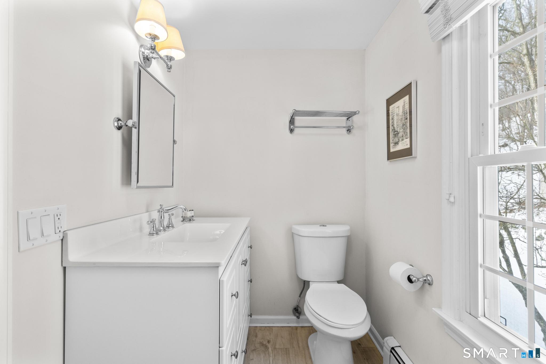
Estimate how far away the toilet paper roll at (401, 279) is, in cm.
125.0
